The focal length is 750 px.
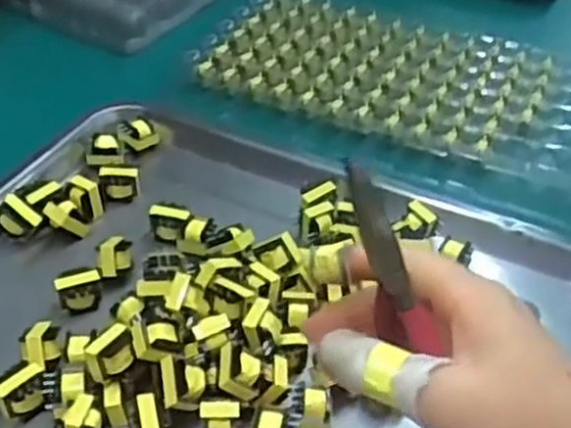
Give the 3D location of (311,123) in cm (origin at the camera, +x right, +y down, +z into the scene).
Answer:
(2.0, -6.9, 58.5)

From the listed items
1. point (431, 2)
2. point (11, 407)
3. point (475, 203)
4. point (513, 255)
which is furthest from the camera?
point (431, 2)

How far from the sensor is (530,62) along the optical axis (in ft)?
2.127

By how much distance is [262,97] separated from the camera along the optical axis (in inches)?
23.60

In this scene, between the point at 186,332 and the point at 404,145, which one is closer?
the point at 186,332

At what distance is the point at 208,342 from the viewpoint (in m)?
0.381

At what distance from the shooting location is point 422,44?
66.4 cm

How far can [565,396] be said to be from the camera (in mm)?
244

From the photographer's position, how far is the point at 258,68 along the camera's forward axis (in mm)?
620

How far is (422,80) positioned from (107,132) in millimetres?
255

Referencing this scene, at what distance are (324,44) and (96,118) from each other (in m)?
0.218

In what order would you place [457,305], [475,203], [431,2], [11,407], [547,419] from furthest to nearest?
[431,2]
[475,203]
[11,407]
[457,305]
[547,419]

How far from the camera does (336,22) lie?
68.8 centimetres

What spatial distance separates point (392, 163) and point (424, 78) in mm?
100

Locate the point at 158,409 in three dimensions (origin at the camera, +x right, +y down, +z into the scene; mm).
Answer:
(-62, 95, 360)

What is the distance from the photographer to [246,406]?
1.219 feet

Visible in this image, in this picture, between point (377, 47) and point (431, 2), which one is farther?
point (431, 2)

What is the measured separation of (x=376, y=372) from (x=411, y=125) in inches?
13.10

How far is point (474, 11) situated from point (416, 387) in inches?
26.79

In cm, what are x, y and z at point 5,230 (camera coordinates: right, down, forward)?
(-17.5, 1.1, 47.0)

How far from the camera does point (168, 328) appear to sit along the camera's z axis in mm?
375

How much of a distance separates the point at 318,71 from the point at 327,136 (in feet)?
0.255

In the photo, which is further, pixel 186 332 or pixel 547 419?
pixel 186 332
